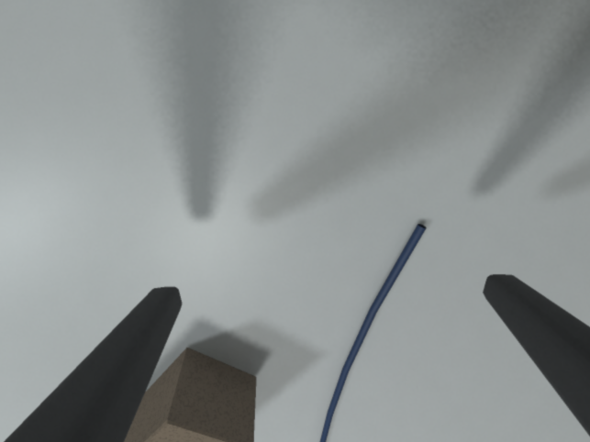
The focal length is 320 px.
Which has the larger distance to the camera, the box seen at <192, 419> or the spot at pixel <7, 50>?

box seen at <192, 419>

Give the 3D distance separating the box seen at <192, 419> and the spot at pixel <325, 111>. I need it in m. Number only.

0.127

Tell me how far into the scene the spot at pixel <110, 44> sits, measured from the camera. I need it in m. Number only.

0.092

